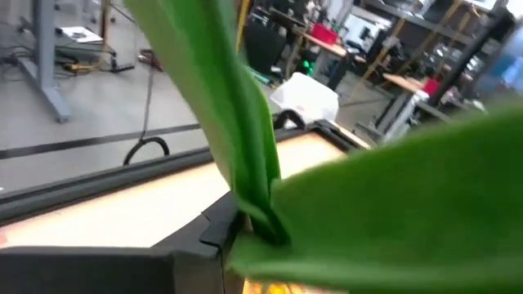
How far apart sideways are the gripper tips and the leaf near <400, 216>, and in what direction? No need to be exact.
The side-to-side move that centers the gripper on the leaf near <400, 216> is 2 centimeters right.
